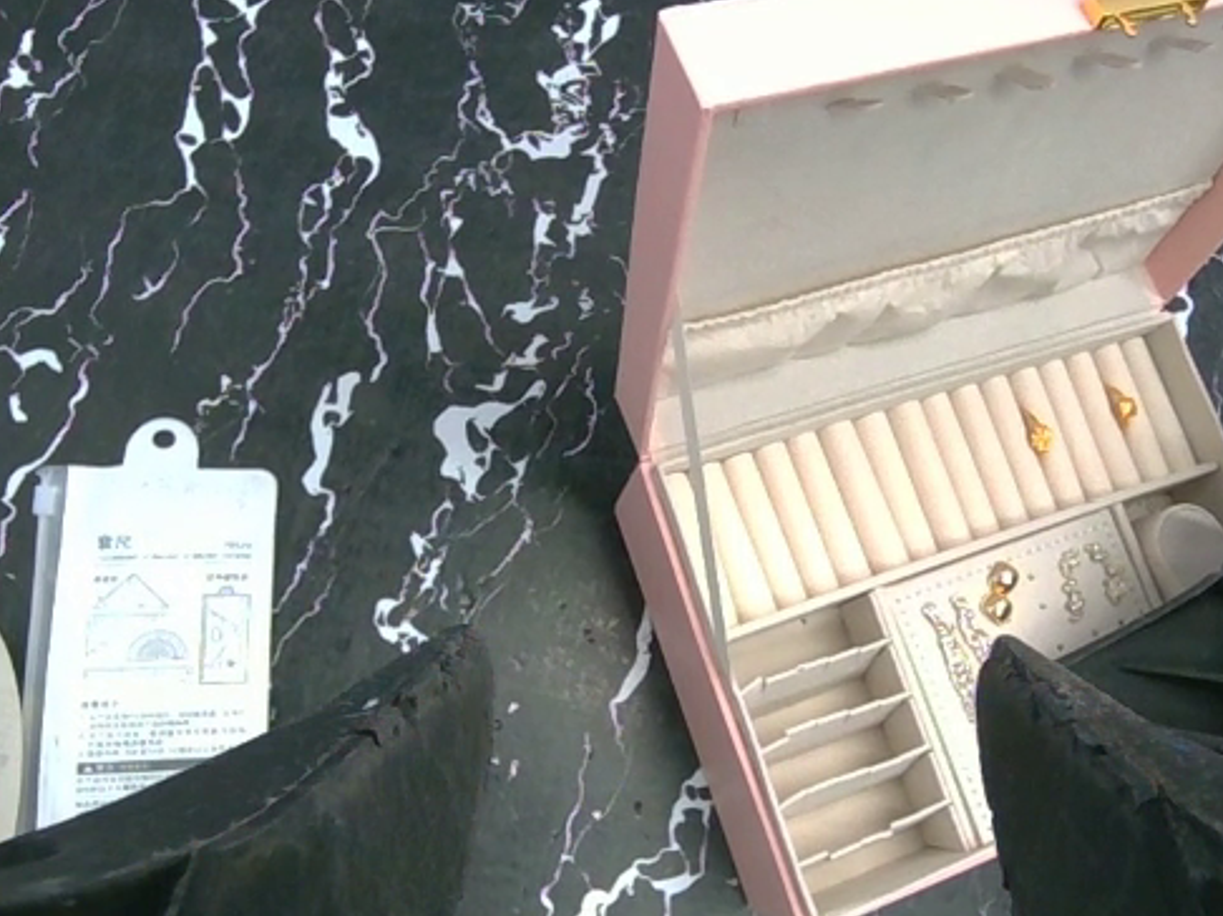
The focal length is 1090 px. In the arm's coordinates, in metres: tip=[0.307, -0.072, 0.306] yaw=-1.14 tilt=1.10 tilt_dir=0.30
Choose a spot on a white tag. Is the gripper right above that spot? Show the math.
White tag: pixel (149, 650)
Going straight down, the gripper lands at: (559, 726)
Gap right in the picture ≈ -0.150 m
Gap up in the picture ≈ 0.025 m
Picture right, in the arm's axes = (cos(yaw), sin(yaw)) = (cos(-1.14), sin(-1.14)) = (0.418, -0.909)
Picture up, in the arm's axes = (-sin(yaw), cos(yaw)) = (0.909, 0.418)
Move = gap right × picture right + gap up × picture up = -0.150 × (0.418, -0.909) + 0.025 × (0.909, 0.418) = (-0.040, 0.147) m
New position = tip + move = (0.307, -0.072) + (-0.040, 0.147) = (0.267, 0.075) m
Length of the move = √((-0.040)² + 0.147²) = 0.152 m
Lined up (within 0.02 m)? 0.152 ≥ 0.02, so no
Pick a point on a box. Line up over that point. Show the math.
Box: pixel (965, 147)
Going straight down, the gripper lands at: (559, 726)
Gap right in the picture ≈ 0.094 m
Gap up in the picture ≈ 0.158 m
Picture right, in the arm's axes = (cos(yaw), sin(yaw)) = (cos(-1.14), sin(-1.14)) = (0.418, -0.909)
Picture up, in the arm's axes = (-sin(yaw), cos(yaw)) = (0.909, 0.418)
Move = gap right × picture right + gap up × picture up = 0.094 × (0.418, -0.909) + 0.158 × (0.909, 0.418) = (0.183, -0.019) m
New position = tip + move = (0.307, -0.072) + (0.183, -0.019) = (0.490, -0.091) m
Length of the move = √(0.183² + (-0.019)²) = 0.184 m
Lined up already (within 0.02 m)? 0.184 ≥ 0.02, so no
